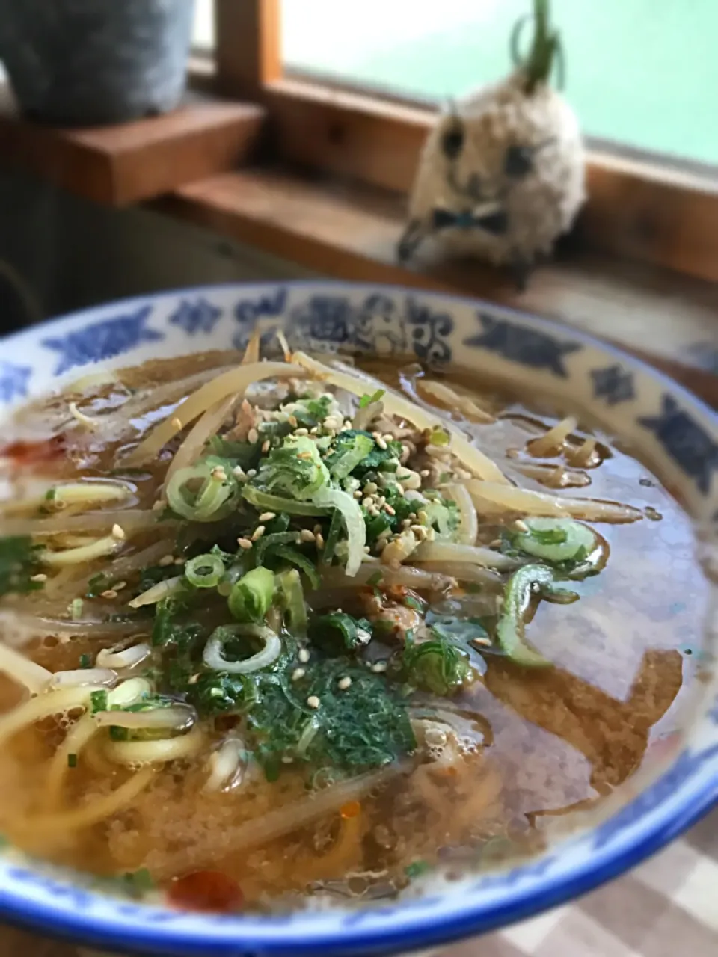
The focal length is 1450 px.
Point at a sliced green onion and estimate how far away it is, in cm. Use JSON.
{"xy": [519, 610], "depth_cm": 40.0}
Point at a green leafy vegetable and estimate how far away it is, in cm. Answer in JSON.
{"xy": [333, 723], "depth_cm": 36.8}
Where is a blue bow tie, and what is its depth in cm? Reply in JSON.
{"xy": [471, 220], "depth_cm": 56.2}
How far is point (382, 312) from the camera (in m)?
0.528
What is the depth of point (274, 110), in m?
0.703
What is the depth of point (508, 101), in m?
0.555
